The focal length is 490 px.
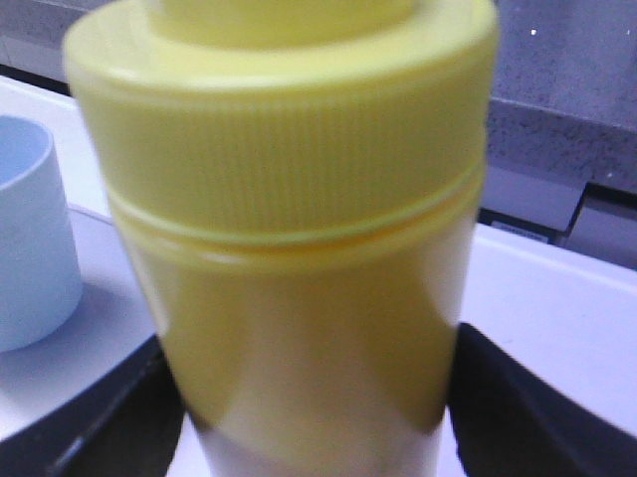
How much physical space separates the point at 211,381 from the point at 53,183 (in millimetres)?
145

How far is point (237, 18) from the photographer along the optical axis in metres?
0.06

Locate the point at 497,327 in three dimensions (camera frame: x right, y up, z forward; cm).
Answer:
(10.4, -5.8, 28.2)

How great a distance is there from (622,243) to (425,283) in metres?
0.31

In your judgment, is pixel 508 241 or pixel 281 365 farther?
pixel 508 241

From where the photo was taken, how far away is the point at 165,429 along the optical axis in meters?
0.10

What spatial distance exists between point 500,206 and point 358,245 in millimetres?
318

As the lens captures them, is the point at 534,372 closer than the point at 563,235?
Yes

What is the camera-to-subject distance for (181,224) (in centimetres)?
6.2

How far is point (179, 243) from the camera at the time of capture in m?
0.06

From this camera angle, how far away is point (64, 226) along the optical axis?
0.20 metres

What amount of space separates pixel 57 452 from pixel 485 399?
0.236 ft

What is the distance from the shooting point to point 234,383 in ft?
0.25

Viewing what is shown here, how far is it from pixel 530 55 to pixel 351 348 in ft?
1.19

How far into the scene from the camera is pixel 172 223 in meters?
0.06

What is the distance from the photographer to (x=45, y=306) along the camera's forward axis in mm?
209

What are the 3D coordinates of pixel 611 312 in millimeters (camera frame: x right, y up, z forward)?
(175, -51, 292)

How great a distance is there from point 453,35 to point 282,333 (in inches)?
1.95

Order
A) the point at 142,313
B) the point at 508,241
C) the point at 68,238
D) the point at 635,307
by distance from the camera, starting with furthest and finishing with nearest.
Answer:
the point at 508,241, the point at 635,307, the point at 142,313, the point at 68,238

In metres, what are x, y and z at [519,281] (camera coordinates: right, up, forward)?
(0.129, -0.035, 0.312)

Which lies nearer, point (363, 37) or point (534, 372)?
point (363, 37)

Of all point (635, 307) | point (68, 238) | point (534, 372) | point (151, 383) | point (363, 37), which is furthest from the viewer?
point (635, 307)

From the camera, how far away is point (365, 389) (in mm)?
79
